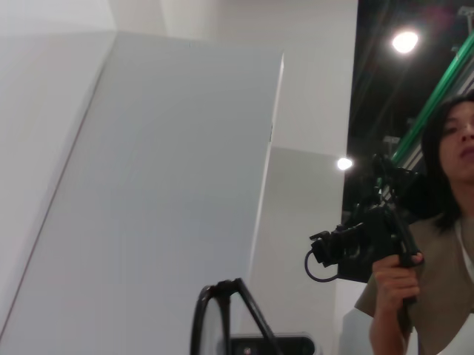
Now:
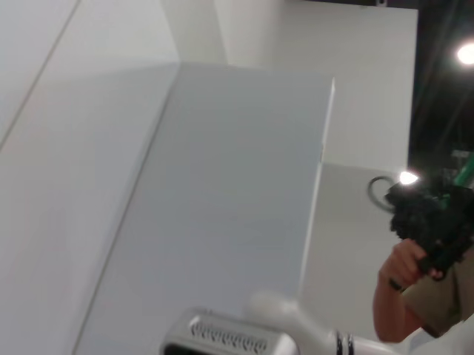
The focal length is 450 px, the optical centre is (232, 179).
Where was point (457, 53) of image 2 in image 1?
[392, 41]
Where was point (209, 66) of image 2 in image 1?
[149, 36]
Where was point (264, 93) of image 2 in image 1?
[210, 68]
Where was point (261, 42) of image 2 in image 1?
[204, 19]
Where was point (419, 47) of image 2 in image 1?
[357, 34]
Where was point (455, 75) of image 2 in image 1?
[390, 63]
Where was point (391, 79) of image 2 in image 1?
[332, 63]
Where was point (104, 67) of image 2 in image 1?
[26, 27]
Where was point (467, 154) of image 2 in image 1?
[398, 140]
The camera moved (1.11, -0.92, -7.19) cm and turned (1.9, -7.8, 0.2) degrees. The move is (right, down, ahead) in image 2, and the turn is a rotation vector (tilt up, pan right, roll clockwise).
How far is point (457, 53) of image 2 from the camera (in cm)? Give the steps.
In image 1: (392, 41)
Lens distortion: small
Without the rotation = (392, 41) rotated by (-1.9, 7.8, -0.2) degrees = (462, 49)
Disparity in x = 462 - 457 = 5 px, too small to triangulate
Estimated depth ~ 341.6 cm
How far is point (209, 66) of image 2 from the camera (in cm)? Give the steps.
In image 1: (149, 36)
Lens distortion: small
Without the rotation = (149, 36) rotated by (-1.9, 7.8, -0.2) degrees = (211, 55)
Disparity in y = 55 - 66 = -11 px
Pixels from centre = 55 - 179 = -124 px
Depth = (focal length * move down - pixels from centre * move ahead) / disparity = (450 * (-0.92) - (-124) * (-7.19)) / (-11) = (-414 - 891.56) / (-11) = -1305.56 / (-11) = 118.7 cm
